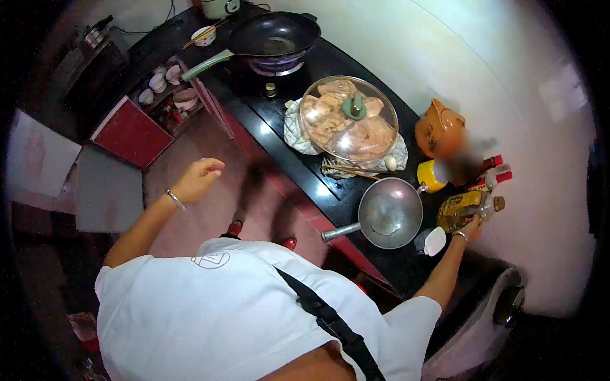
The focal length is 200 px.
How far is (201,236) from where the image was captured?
128.8cm

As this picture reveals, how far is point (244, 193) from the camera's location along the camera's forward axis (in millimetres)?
1298

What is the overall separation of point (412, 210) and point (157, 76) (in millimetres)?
1644

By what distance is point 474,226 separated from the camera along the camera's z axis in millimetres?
389

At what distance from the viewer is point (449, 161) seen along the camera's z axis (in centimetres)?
53.4

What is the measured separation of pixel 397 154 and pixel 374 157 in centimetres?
10.1

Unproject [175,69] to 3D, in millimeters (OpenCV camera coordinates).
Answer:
(-903, -834, 957)

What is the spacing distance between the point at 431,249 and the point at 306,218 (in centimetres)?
86.7

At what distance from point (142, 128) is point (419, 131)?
5.828 ft

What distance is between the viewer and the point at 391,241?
1.730ft

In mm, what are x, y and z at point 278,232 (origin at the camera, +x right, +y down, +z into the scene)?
(-174, 303, 1320)

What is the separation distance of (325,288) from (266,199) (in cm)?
110.0

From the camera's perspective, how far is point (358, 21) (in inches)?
27.86

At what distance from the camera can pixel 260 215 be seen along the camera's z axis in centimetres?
132.7

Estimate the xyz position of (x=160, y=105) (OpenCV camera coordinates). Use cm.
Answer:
(-111.3, -64.5, 111.1)

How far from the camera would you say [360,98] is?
518 millimetres

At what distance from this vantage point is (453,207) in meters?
0.52

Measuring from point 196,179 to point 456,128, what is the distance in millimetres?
740
